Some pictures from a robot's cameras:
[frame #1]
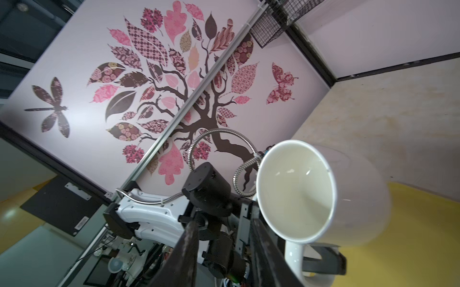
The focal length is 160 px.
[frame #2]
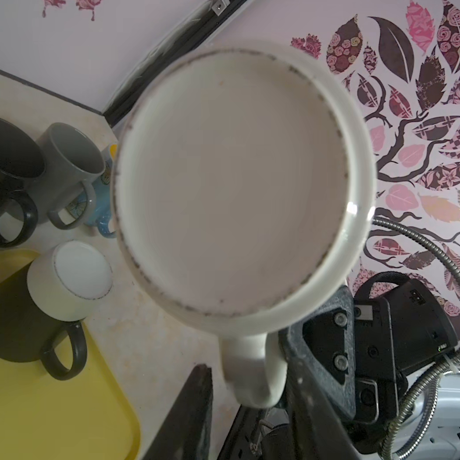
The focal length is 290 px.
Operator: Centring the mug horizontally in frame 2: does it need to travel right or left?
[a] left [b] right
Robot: b
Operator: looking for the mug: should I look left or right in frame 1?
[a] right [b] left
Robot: a
